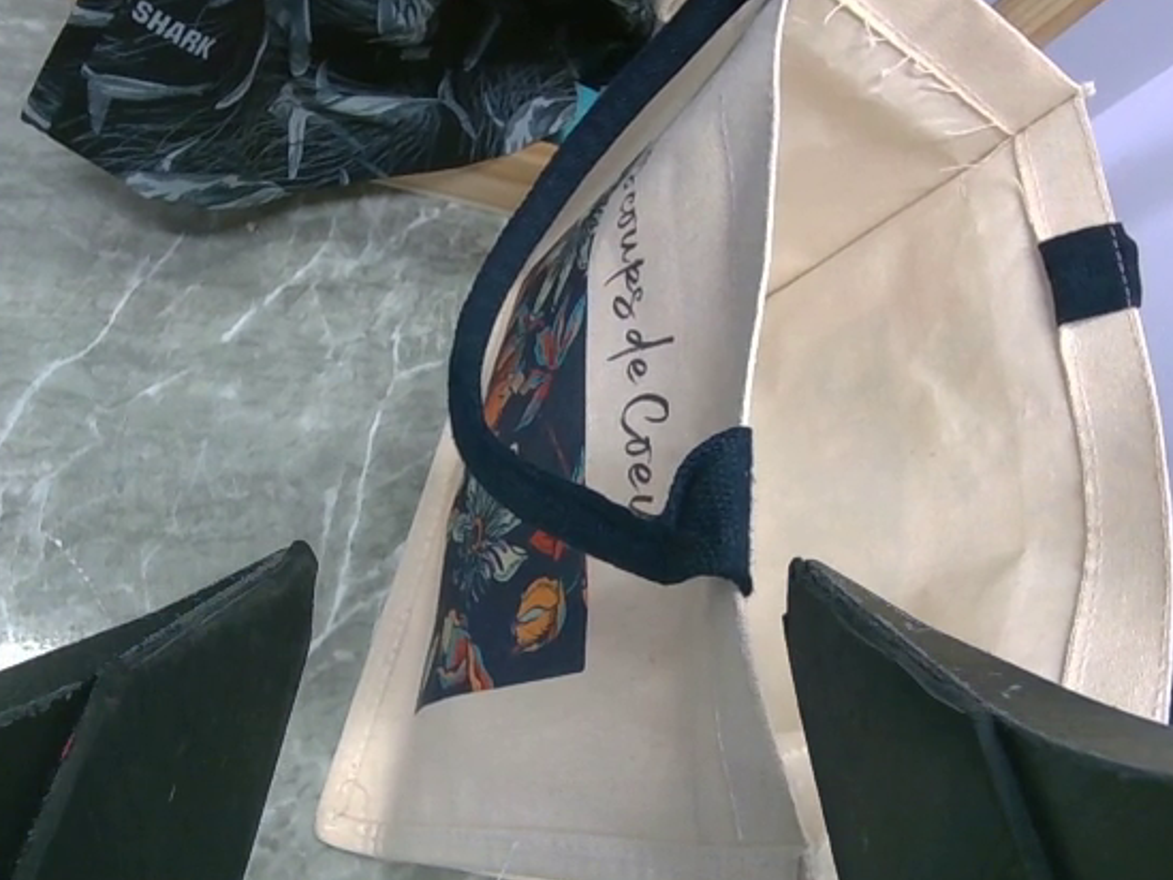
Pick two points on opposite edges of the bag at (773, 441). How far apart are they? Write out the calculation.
Real size ≈ 25.1 cm
Edge pixels: (453, 350), (1170, 556)
Size in the image = √((1170 − 453)² + (556 − 350)²) = 746 px
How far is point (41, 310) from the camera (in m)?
0.351
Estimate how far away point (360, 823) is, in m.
0.342
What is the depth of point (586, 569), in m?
0.263
